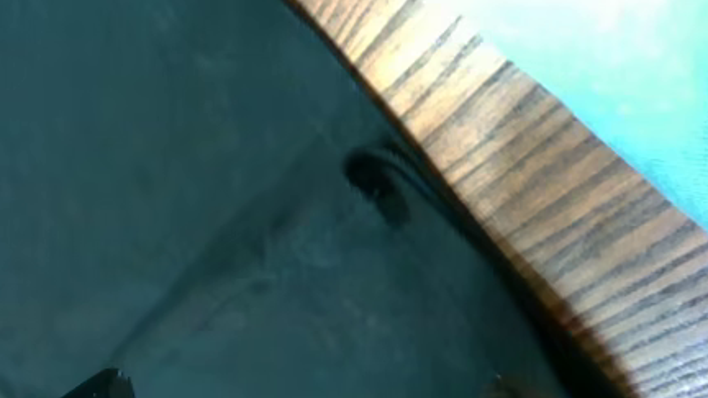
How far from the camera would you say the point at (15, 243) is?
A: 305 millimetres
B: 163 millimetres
A
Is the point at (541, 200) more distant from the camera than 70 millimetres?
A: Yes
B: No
A
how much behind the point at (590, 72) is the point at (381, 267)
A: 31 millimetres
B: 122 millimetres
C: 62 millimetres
C
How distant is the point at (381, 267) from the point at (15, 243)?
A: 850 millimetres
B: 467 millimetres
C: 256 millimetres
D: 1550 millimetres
C
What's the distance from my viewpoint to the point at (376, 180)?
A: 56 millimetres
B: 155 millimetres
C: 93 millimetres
B
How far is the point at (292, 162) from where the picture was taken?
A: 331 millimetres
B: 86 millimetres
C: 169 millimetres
C
